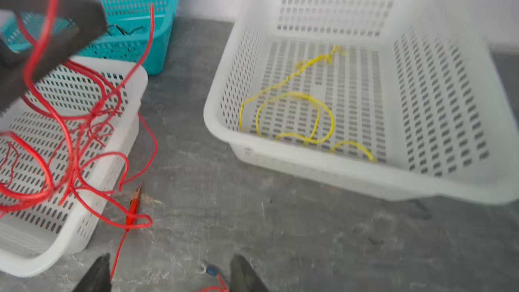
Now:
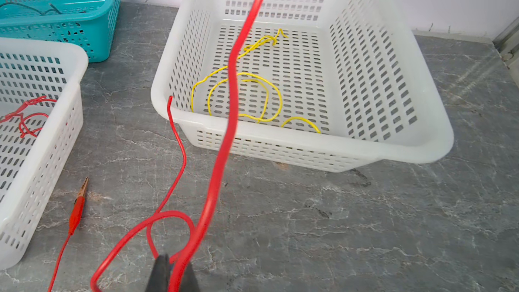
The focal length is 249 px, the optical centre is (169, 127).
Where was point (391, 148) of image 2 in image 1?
[454, 185]
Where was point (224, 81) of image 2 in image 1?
[273, 98]
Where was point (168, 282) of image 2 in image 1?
moved
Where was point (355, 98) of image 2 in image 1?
[418, 123]
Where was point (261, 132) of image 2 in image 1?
[309, 156]
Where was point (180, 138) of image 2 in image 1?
[227, 152]
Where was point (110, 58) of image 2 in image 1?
[163, 71]
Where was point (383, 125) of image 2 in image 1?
[449, 157]
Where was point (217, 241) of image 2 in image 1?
[259, 255]
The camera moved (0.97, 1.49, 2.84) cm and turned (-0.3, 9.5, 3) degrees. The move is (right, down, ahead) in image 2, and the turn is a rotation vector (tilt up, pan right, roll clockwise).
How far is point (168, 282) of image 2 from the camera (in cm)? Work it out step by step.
In image 1: it moved, so can't triangulate
Estimated depth ≈ 7.7 cm
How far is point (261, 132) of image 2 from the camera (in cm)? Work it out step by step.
In image 1: (309, 156)
Lens distortion: small
Without the rotation = (309, 156) rotated by (0.3, -9.5, -3) degrees = (260, 147)
Parallax in y = 147 - 132 = 15 px
Pixels from centre = 147 - 127 = 20 px
Depth = (focal length * move down - pixels from centre * move ahead) / parallax = (249 * 1.49 - 20 * 2.84) / 15 = (371.01 - 56.8) / 15 = 314.21 / 15 = 20.9 cm
